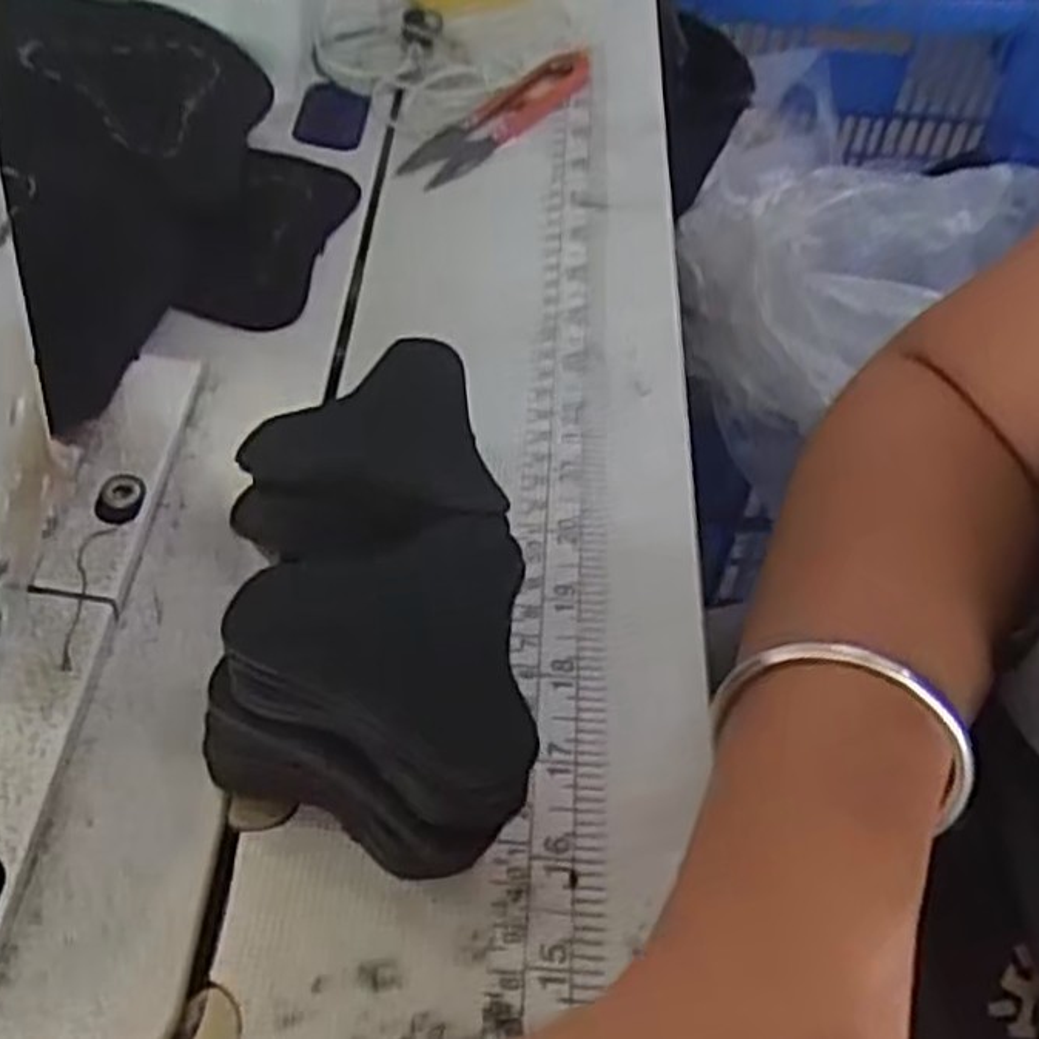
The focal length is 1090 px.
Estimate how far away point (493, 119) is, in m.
0.482
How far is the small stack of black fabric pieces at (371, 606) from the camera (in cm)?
27.0
